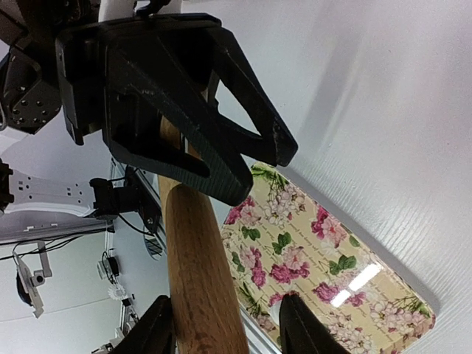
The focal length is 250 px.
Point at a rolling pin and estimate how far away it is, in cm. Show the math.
Location: (200, 258)
Edges: (168, 270), (226, 261)
Span in the image = √((226 - 168)² + (270 - 261)²) = 59 px
Actual span ≈ 2.2 cm
Depth = focal length · actual span / span in the image = 250 · 2.2 / 59 = 9.3 cm
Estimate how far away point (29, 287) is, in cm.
52.6
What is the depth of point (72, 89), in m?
0.095
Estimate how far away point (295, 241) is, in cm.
30.5
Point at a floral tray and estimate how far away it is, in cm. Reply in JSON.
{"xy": [295, 222], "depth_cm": 30.5}
